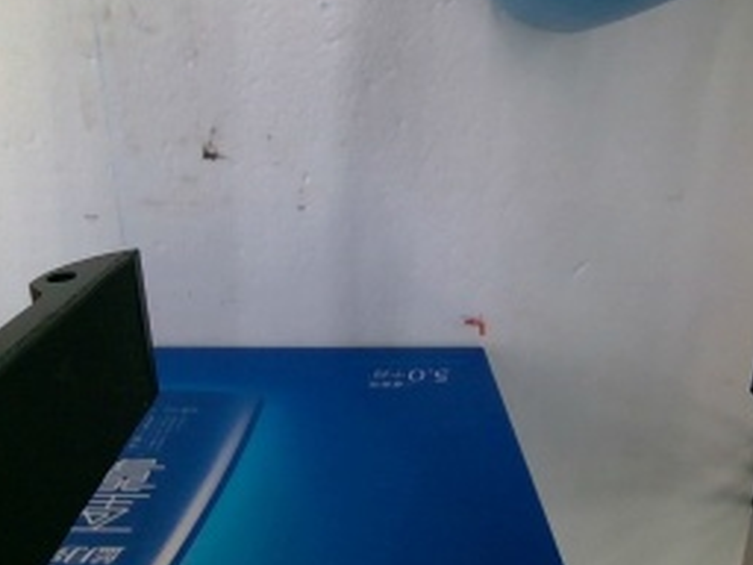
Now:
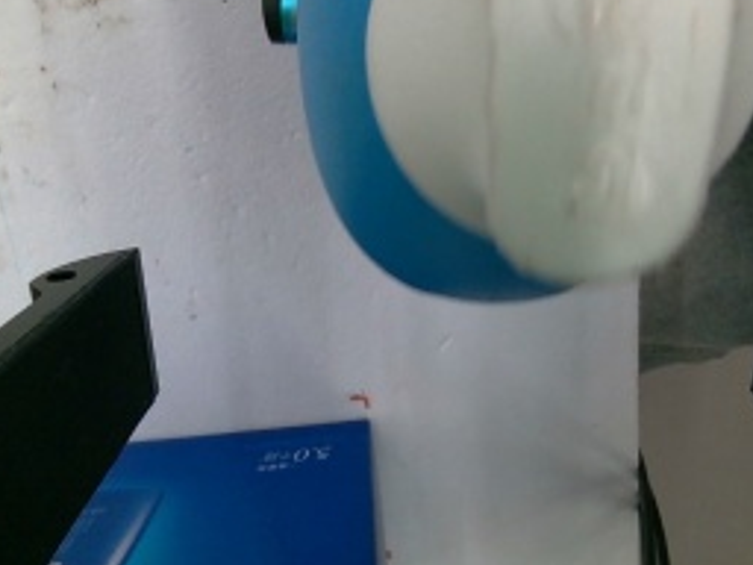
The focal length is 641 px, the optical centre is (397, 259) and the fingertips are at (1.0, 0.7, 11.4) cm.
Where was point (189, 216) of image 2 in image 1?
[314, 87]
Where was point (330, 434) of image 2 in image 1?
[446, 357]
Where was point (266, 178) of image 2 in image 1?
[408, 50]
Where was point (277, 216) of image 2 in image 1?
[414, 98]
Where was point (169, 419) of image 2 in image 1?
[262, 324]
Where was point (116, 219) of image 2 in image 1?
[229, 81]
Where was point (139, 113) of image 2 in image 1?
out of view
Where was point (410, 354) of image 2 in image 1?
[538, 278]
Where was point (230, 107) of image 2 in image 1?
out of view
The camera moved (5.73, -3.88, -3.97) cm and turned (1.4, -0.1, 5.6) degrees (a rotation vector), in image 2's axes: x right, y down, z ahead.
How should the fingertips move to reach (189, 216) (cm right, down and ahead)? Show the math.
Match in image 1: (314, 87)
Lens distortion: small
Without the rotation = (314, 87) rotated by (-1.4, 0.1, -5.6) degrees = (300, 112)
Parallax in x = 300 - 189 = 111 px
Pixels from centre = 300 - 397 = -97 px
Depth = (focal length × move right - pixels from centre × move ahead) / parallax = (641 × 5.73 - (-97) × (-3.97)) / 111 = (3672.93 - 385.09) / 111 = 3287.84 / 111 = 29.6 cm
Right of the camera = (x - centre x) × depth / focal length = (189 - 397) × 29.6 / 641 = -9.6 cm
Down from the camera = (y - centre y) × depth / focal length = (216 - 259) × 29.6 / 641 = -2.0 cm
From the fingertips = (right, down, depth) - fingertips = (-9.6, -2.0, 29.6) - (1.0, 0.7, 11.4) = (-10.6, -2.7, 18.2) cm
Would closing now pinch that exact spot? no
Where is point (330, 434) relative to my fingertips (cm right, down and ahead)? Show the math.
Match in image 1: (446, 357)
Lens distortion: small
Without the rotation = (446, 357) rotated by (-1.4, 0.1, -5.6) degrees = (457, 368)
Parallax in x = 457 - 330 = 127 px
Pixels from centre = 457 - 397 = 60 px
Depth = (focal length × move right - pixels from centre × move ahead) / parallax = (641 × 5.73 - 60 × (-3.97)) / 127 = (3672.93 - (-238.2)) / 127 = 3911.13 / 127 = 30.8 cm
Right of the camera = (x - centre x) × depth / focal length = (330 - 397) × 30.8 / 641 = -3.2 cm
Down from the camera = (y - centre y) × depth / focal length = (434 - 259) × 30.8 / 641 = 8.4 cm
From the fingertips = (right, down, depth) - fingertips = (-3.2, 8.4, 30.8) - (1.0, 0.7, 11.4) = (-4.2, 7.7, 19.4) cm
Would closing now pinch that exact spot? no
